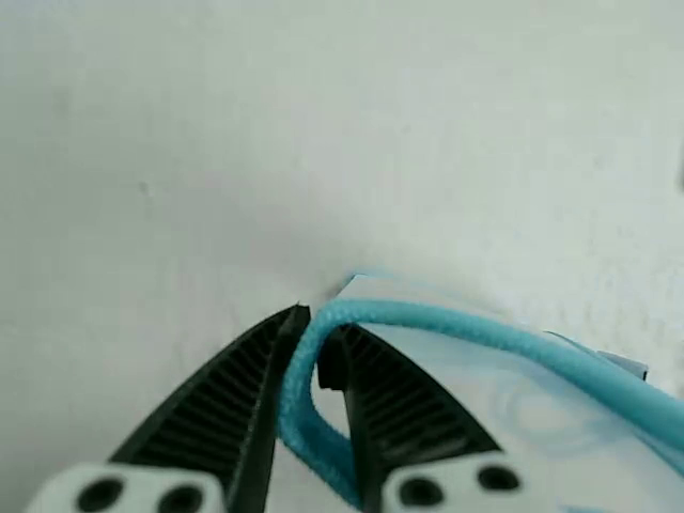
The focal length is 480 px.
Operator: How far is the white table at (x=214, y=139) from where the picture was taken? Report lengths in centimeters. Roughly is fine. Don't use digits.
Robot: twenty-seven centimetres
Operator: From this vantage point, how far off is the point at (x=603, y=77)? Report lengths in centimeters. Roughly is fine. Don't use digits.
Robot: twenty-nine centimetres
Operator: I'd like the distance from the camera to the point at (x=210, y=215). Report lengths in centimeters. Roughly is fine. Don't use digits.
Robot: twenty-seven centimetres
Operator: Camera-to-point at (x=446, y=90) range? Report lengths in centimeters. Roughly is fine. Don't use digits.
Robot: twenty-eight centimetres
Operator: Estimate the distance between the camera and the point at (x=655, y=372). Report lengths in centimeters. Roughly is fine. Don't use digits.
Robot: twenty-nine centimetres
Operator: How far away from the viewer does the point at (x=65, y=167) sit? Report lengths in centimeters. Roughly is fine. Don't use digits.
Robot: twenty-seven centimetres
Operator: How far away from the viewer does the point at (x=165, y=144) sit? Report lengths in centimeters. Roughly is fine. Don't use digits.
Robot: twenty-seven centimetres
